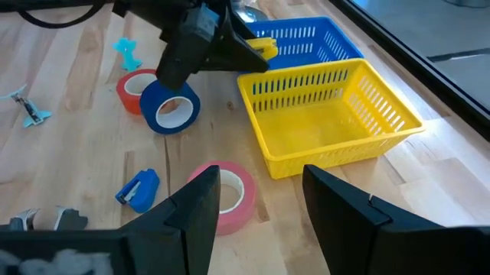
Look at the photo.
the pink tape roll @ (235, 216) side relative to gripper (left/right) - Left.
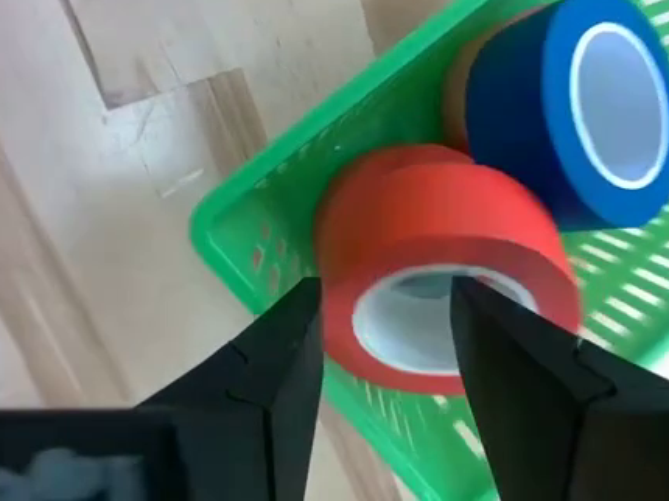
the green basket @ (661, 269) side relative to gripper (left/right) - Right.
